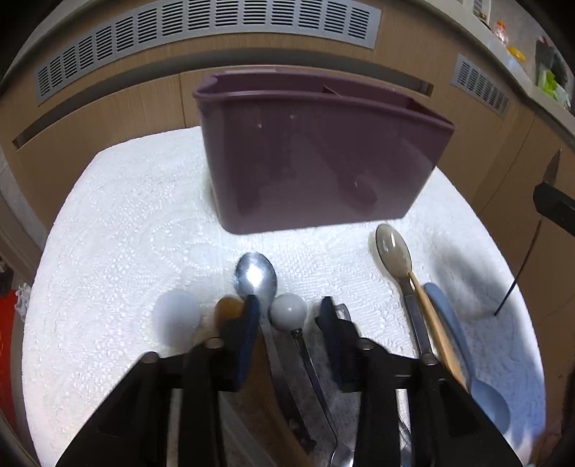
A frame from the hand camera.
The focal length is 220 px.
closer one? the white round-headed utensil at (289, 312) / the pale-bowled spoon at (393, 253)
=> the white round-headed utensil
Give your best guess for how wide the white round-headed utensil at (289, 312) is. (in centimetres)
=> 2.1cm
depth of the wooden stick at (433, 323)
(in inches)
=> 5.0in
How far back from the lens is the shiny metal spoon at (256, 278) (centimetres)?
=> 13.2cm
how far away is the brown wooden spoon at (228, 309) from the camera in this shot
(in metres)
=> 0.122m
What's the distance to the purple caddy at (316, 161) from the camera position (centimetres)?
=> 12.7cm
